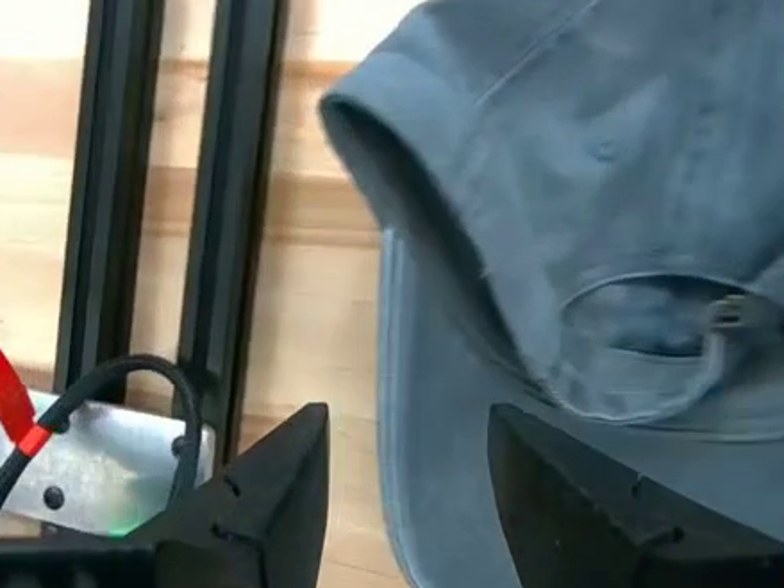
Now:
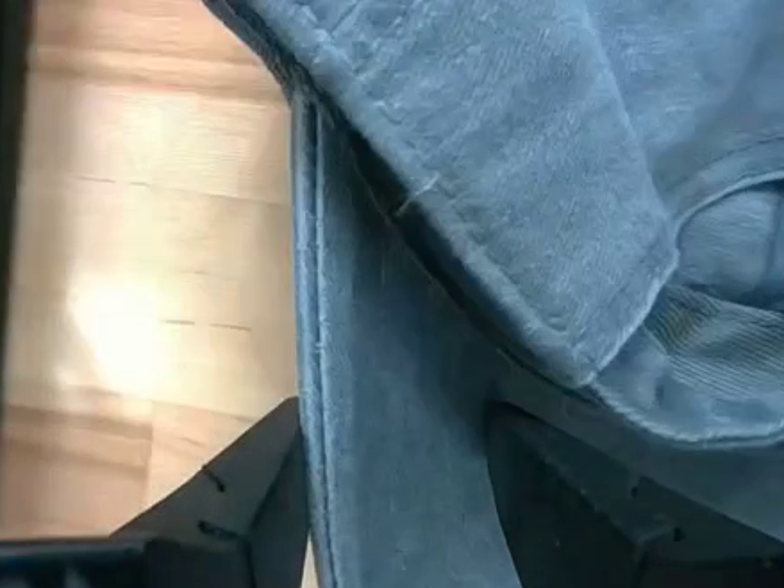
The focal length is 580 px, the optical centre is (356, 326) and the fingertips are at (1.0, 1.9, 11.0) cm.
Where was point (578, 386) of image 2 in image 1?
[537, 378]
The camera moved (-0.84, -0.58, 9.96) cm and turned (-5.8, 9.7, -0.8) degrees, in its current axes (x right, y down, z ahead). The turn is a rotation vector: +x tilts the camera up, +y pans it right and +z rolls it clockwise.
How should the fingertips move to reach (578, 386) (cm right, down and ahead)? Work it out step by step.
Same point in image 1: (537, 378)
Lens distortion: small
Corrected for the turn = (537, 378) rotated by (5.8, -9.7, 0.8) degrees = (433, 320)
Parallax in x = 433 - 578 = -145 px
Pixels from centre = 433 - 356 = 77 px
Depth = (focal length * move right - pixels from centre * move ahead) / parallax = (580 * (-0.84) - 77 * 9.96) / (-145) = (-487.2 - 766.92) / (-145) = -1254.12 / (-145) = 8.6 cm
Right of the camera = (x - centre x) * depth / focal length = (578 - 356) * 8.6 / 580 = 3.3 cm
Down from the camera = (y - centre y) * depth / focal length = (386 - 326) * 8.6 / 580 = 0.9 cm
From the fingertips = (right, down, depth) - fingertips = (3.3, 0.9, 8.6) - (1.0, 1.9, 11.0) = (2.3, -1.0, -2.4) cm
Between the fingers? maybe
